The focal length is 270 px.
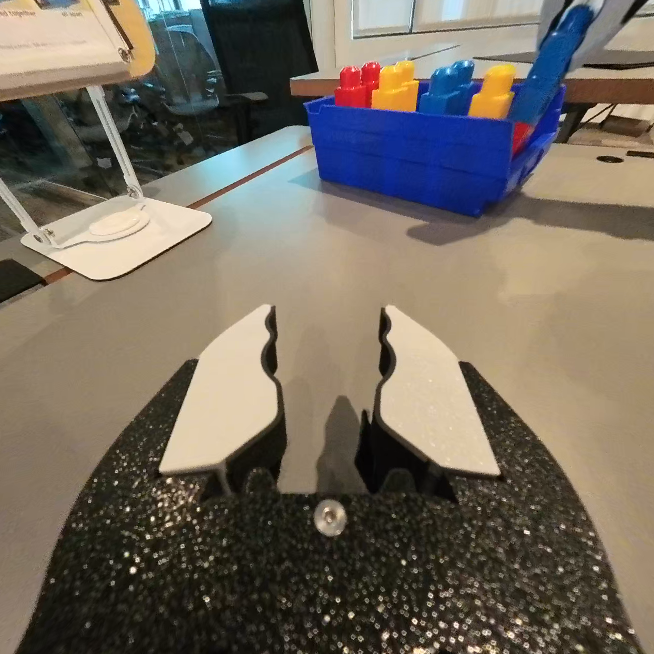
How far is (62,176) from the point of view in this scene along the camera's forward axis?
2717 mm

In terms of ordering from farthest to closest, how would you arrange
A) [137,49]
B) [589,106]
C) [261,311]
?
1. [589,106]
2. [137,49]
3. [261,311]

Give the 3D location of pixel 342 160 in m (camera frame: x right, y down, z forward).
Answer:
(0.023, -0.249, 0.412)

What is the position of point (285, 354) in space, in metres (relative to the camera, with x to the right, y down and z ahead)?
(-0.032, 0.022, 0.215)

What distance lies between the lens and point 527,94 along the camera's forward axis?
1.031 ft

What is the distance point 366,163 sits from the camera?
0.391 m

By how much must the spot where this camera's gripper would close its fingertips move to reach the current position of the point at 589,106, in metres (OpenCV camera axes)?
(0.452, -0.371, 0.329)

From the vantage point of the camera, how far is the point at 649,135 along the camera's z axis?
2.264m

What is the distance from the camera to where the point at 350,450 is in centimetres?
16.3

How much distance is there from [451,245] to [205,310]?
0.267m

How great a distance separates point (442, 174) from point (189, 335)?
13.22 inches

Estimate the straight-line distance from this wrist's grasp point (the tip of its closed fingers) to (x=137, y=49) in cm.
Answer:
45.0

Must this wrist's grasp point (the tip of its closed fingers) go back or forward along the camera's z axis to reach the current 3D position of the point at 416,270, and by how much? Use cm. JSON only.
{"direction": "forward", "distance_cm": 13.4}

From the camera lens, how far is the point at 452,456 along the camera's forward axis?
0.210 ft

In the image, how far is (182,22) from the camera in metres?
2.862

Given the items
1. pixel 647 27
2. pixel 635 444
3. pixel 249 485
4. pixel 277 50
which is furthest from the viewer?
pixel 647 27

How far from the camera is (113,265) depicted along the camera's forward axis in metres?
0.313

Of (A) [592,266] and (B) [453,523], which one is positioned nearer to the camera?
(B) [453,523]

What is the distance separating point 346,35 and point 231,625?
4781mm

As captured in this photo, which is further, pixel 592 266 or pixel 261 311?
pixel 592 266

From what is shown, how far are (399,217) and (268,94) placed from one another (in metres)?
1.276

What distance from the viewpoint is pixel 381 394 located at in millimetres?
80

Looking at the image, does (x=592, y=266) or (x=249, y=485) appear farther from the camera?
(x=592, y=266)

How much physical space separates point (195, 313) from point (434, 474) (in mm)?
246

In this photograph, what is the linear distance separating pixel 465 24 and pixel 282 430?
4.306 metres

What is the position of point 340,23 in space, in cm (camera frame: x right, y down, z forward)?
(15.4, -356.2, 321.8)

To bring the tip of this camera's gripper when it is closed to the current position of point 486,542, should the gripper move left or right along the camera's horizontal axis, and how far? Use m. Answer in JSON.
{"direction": "right", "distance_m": 0.027}
